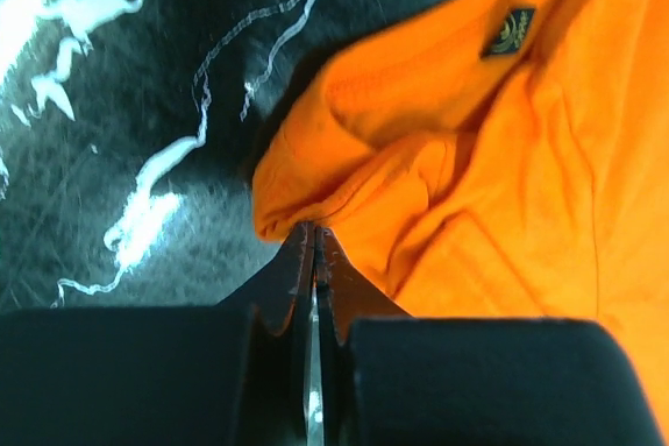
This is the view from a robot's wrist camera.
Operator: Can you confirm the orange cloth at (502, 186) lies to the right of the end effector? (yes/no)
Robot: Yes.
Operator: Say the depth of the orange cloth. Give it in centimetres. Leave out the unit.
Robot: 17.8
